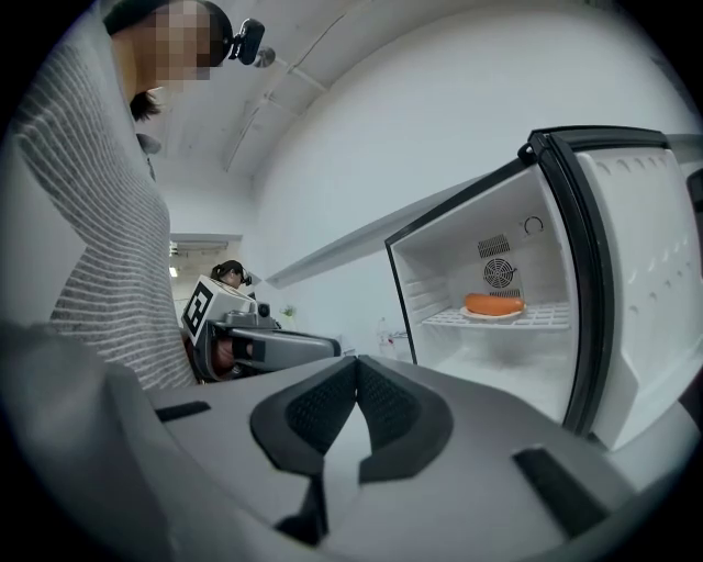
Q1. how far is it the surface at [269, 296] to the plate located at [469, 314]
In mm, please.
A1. 2201 mm

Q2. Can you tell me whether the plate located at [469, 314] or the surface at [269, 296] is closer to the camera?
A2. the plate located at [469, 314]

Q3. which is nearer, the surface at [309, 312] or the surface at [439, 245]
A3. the surface at [439, 245]

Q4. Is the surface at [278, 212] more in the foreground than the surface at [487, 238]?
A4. nope

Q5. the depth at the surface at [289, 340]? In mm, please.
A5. 135 mm

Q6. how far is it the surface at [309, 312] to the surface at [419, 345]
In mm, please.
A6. 1424 mm

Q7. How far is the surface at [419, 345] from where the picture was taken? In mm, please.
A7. 442 mm

